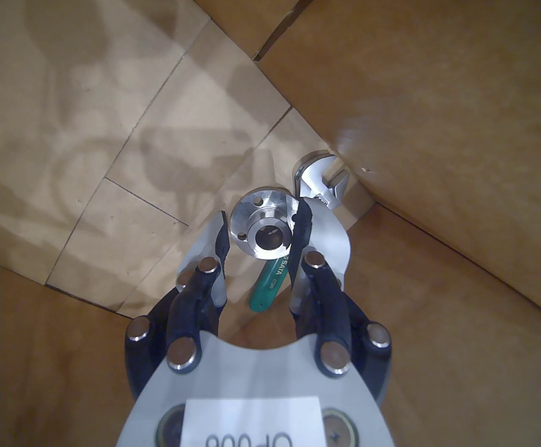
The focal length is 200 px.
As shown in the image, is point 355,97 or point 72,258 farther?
point 72,258

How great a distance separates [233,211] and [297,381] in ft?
0.349

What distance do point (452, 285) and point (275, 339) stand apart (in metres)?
0.139

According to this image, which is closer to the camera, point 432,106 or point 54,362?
point 432,106

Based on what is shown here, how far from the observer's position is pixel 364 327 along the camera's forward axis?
6.8cm

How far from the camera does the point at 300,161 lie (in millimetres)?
144

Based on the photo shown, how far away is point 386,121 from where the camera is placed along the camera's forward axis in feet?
0.210

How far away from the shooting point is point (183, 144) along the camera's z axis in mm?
127

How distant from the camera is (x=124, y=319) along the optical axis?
0.177 m

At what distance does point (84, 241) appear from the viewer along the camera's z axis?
0.144 meters

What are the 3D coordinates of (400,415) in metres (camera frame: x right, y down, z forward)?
(0.069, 0.100, 0.090)

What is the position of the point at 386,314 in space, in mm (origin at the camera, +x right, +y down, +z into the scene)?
(76, 61, 121)

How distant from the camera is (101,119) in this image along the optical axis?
0.113 meters

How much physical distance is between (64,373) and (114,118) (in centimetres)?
16.9

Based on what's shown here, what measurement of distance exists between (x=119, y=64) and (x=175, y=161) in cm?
5.8

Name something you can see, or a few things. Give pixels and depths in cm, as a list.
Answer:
- flange (247, 212): 14.0 cm

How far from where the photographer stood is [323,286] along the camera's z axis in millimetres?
77
